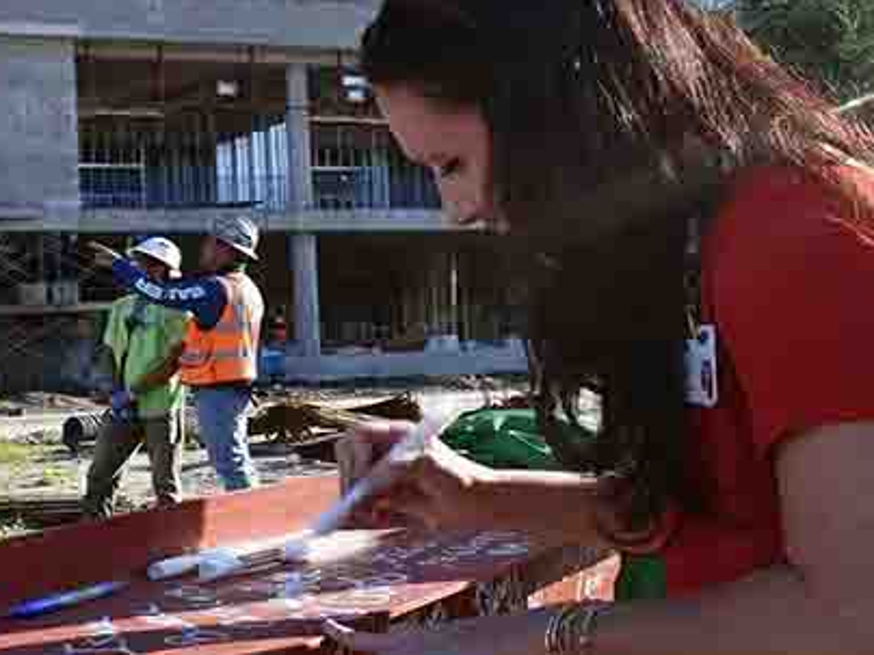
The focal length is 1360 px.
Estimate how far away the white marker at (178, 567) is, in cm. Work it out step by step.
Opposite edges: (146, 574), (202, 560)
Actual size parallel to the image plane ≈ 13.4 cm
Apparent size = sqrt((202 - 146)^2 + (574 - 560)^2) = 58 px
Distance = focal length * actual size / apparent size = 1360 * 13.4 / 58 = 314.2 cm
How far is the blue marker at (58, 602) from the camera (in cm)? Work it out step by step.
Opposite edges: (6, 615), (125, 585)
Actual size parallel to the image plane ≈ 25.2 cm
Apparent size = sqrt((125 - 6)^2 + (615 - 585)^2) = 123 px
Distance = focal length * actual size / apparent size = 1360 * 25.2 / 123 = 278.6 cm
